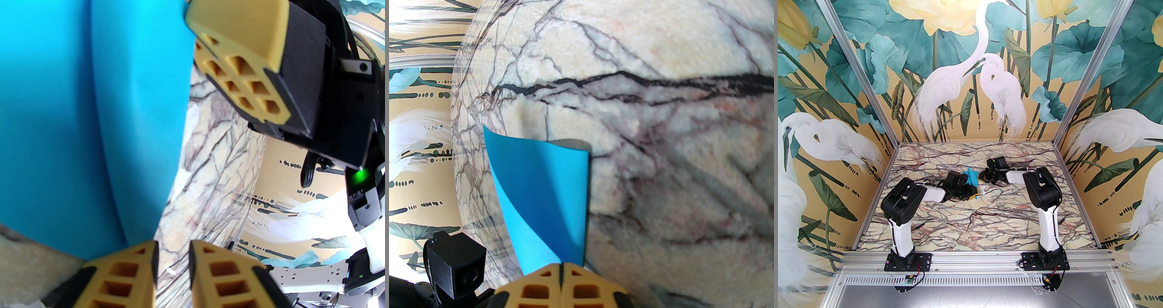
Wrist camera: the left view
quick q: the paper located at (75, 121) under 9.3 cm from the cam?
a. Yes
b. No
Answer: a.
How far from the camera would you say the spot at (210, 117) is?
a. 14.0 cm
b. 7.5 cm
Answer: a.
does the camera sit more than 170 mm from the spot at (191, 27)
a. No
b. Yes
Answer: a.
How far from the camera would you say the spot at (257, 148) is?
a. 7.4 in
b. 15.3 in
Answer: b.
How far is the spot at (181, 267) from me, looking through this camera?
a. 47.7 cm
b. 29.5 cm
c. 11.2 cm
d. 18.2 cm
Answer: d.
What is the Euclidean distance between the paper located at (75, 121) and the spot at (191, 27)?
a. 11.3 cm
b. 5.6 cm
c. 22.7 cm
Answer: b.
